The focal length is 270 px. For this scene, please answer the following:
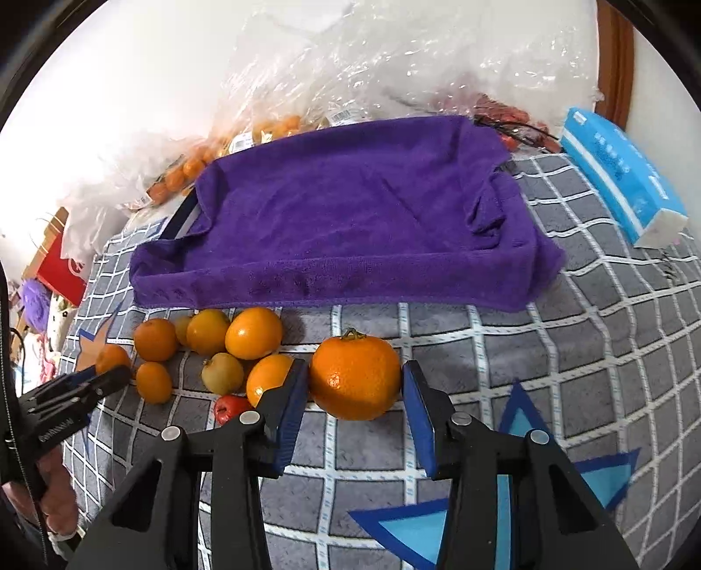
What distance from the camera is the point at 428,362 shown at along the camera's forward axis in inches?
5.61

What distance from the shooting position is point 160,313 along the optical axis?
0.211m

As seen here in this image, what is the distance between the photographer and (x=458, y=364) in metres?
0.136

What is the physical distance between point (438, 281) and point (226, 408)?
14.2 centimetres

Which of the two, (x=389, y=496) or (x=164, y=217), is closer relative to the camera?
(x=389, y=496)

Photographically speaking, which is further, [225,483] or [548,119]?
[548,119]

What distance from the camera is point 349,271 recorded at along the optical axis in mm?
151

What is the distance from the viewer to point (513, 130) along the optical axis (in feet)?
0.756

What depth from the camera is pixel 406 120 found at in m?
0.240

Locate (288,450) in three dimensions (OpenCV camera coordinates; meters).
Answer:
(-0.020, 0.046, 0.071)

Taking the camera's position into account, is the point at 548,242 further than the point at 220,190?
No

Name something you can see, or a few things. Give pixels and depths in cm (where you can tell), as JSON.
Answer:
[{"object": "small red fruit", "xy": [230, 407], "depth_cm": 13.5}, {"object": "blue tissue pack", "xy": [622, 184]}, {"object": "purple towel", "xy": [351, 219], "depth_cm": 21.3}, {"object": "stemmed orange", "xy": [355, 372], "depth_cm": 10.3}]

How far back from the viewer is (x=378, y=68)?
215mm

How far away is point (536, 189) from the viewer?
0.195 metres

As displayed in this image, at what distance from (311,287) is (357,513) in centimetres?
13.1

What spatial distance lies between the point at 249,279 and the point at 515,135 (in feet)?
1.030

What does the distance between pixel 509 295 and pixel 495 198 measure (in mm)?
71

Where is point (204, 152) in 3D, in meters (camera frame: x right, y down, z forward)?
(-0.268, -0.259, 0.373)
